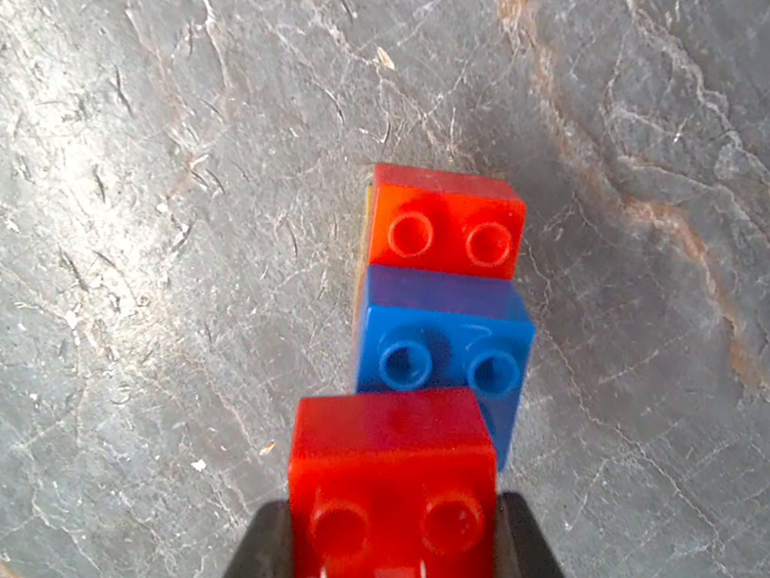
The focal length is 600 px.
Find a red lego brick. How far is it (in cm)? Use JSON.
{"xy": [446, 222], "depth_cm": 12.2}
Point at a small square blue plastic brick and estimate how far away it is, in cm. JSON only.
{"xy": [440, 326], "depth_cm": 10.7}
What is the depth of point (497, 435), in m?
0.114
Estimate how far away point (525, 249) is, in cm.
18.8
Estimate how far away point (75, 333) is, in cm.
19.4
